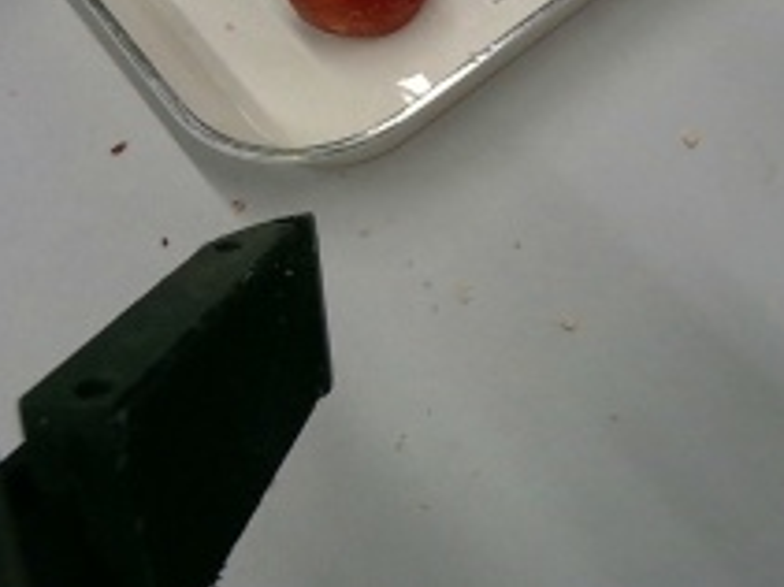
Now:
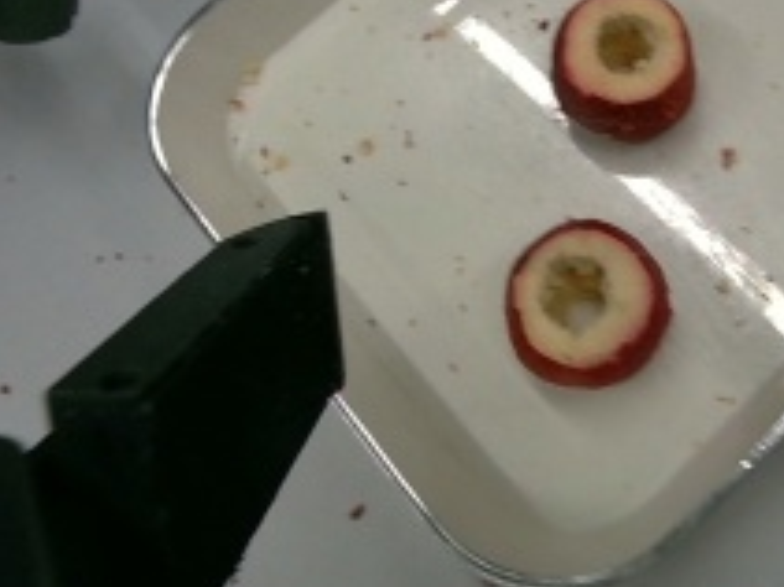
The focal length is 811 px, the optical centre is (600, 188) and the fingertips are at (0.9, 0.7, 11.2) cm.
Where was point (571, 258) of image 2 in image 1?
out of view
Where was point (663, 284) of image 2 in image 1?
out of view
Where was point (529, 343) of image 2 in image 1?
out of view
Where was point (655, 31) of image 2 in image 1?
out of view
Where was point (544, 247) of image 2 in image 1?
out of view
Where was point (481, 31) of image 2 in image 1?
out of view
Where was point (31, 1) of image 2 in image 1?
out of view
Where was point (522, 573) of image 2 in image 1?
[262, 147]
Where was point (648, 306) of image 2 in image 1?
out of view
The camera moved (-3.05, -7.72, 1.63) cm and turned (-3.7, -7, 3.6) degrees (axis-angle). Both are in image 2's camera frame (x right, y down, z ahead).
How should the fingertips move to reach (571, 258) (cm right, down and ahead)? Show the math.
In image 1: out of view, so can't triangulate
Depth by eye: about 14.6 cm
Right of the camera = (x - centre x) * depth / focal length = (571 - 600) * 14.6 / 811 = -0.5 cm
Down from the camera = (y - centre y) * depth / focal length = (258 - 188) * 14.6 / 811 = 1.3 cm
Offset = (right, down, depth) - fingertips = (-0.5, 1.3, 14.6) - (0.9, 0.7, 11.2) = (-1.4, 0.6, 3.4) cm
Between the fingers? no
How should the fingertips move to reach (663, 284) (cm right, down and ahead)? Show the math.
In image 1: out of view, so can't triangulate
Depth by eye: about 14.7 cm
Right of the camera = (x - centre x) * depth / focal length = (663 - 600) * 14.7 / 811 = 1.1 cm
Down from the camera = (y - centre y) * depth / focal length = (284 - 188) * 14.7 / 811 = 1.7 cm
Offset = (right, down, depth) - fingertips = (1.1, 1.7, 14.7) - (0.9, 0.7, 11.2) = (0.2, 1.0, 3.5) cm
Between the fingers? no
